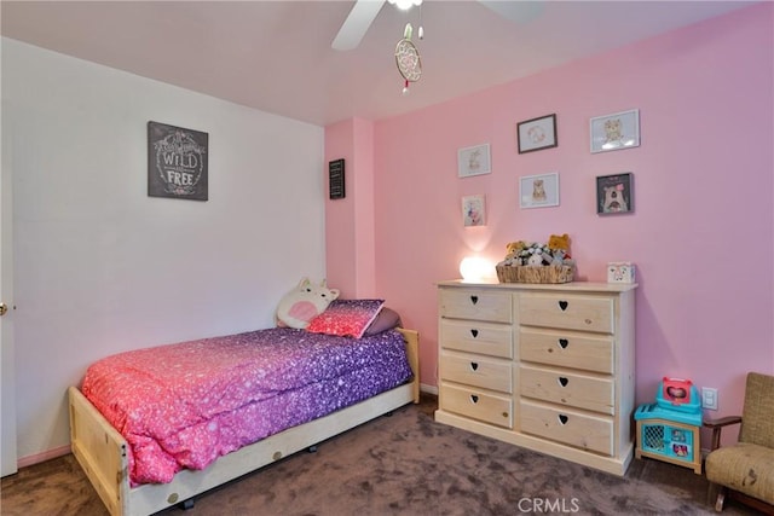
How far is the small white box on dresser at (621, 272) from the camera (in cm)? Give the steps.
Edges: (606, 272), (636, 272)
Physical span ≈ 16.8 cm
Span in pixels = 636 − 606 = 30 px
Focal length ≈ 420 px
Distance = focal length × physical span ÷ span in pixels = 420 × 16.8 ÷ 30 = 235.2 cm
